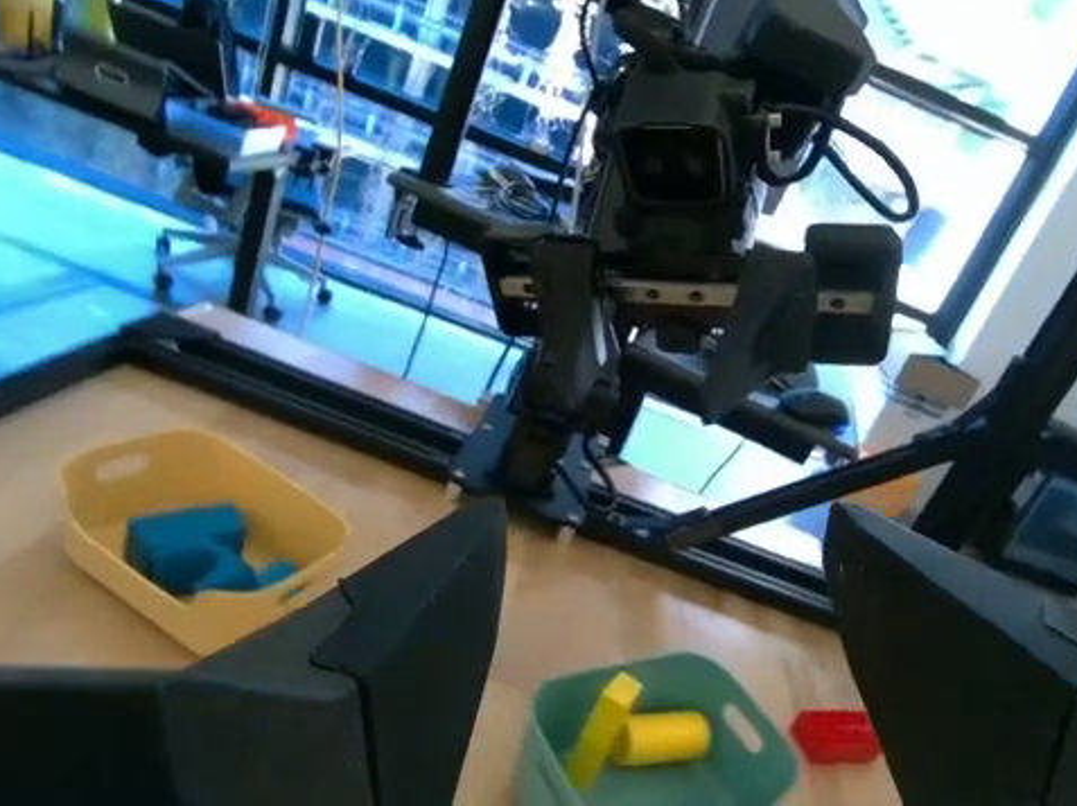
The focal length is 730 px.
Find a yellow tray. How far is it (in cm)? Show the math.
Pixel: (152, 475)
Opposite edges: (133, 607), (248, 454)
Span in pixels = √((248 - 133)² + (607 - 454)²) = 191 px
True span ≈ 11.6 cm
Depth = focal length · true span / span in pixels = 730 · 11.6 / 191 = 44.3 cm
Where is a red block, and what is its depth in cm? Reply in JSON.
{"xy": [834, 734], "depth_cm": 53.1}
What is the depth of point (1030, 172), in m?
3.090
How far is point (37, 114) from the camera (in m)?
3.018
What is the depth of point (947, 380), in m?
2.978
